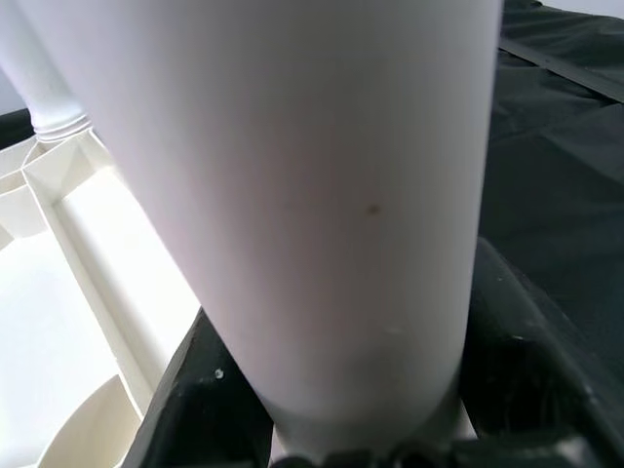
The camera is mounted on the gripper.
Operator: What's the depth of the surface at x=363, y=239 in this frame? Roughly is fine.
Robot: 52 mm.
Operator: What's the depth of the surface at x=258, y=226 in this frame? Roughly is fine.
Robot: 51 mm.
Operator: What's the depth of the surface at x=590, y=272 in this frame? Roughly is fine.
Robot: 198 mm.
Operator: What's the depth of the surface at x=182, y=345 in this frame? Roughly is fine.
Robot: 67 mm.
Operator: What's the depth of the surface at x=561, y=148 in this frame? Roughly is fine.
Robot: 296 mm.
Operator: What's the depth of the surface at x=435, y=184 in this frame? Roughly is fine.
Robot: 52 mm.
